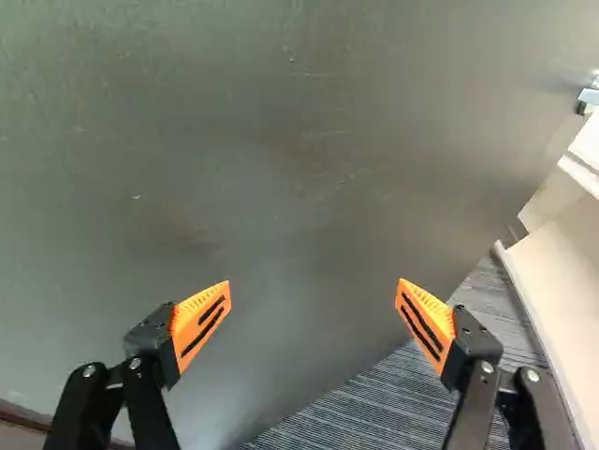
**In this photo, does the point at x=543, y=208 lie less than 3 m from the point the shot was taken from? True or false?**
true

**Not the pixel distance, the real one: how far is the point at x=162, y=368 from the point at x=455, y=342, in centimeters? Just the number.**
14.8

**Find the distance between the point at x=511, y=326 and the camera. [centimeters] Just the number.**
109.4

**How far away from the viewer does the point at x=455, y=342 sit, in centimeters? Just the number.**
11.0

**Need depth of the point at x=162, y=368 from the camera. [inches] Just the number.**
4.4

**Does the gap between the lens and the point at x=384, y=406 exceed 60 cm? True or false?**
true

